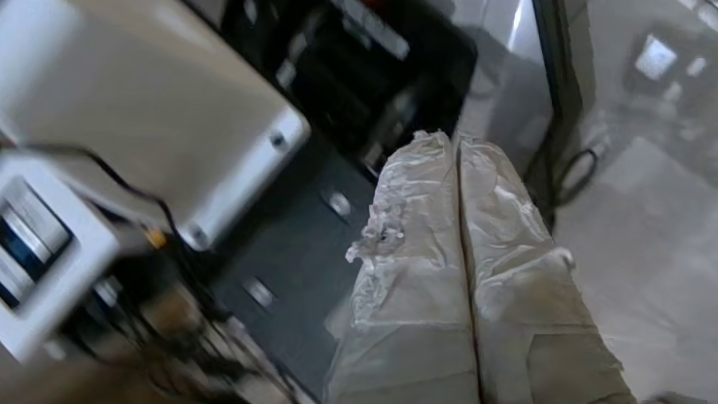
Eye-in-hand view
Question: depth check: point (511, 86) beyond point (384, 109)? Write 1 for yes and 0 for no.
Answer: 0

Question: depth check: point (536, 80) beyond point (637, 310)? Write 1 for yes and 0 for no.
Answer: 0

Question: Using depth, how far is point (536, 80) from point (595, 70), in millimeters?
Answer: About 243 millimeters

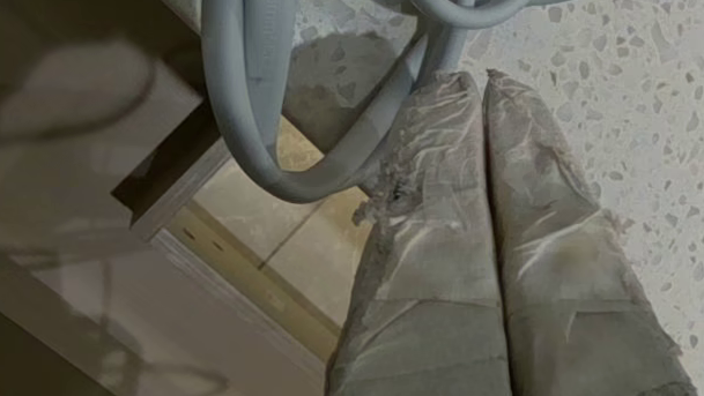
Question: depth check: point (12, 202) beyond point (349, 74)? Write 1 for yes and 0 for no.
Answer: 1

Question: depth check: point (57, 336) beyond point (660, 201)? Write 1 for yes and 0 for no.
Answer: 1

Question: Using depth, how far is point (249, 316) from point (349, 74), in millimeters?
Answer: About 653 millimeters

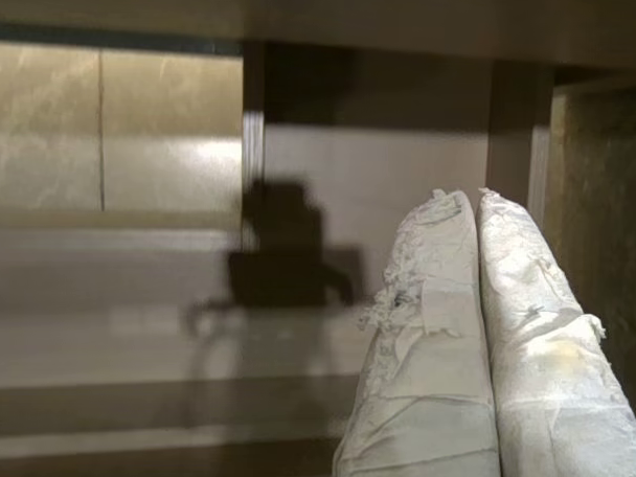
Question: depth check: point (208, 376) beyond point (526, 155)? Write 1 for yes and 0 for no.
Answer: 1

Question: Using depth, how far is point (146, 380) from point (369, 281), in millimeters?
Answer: About 254 millimeters

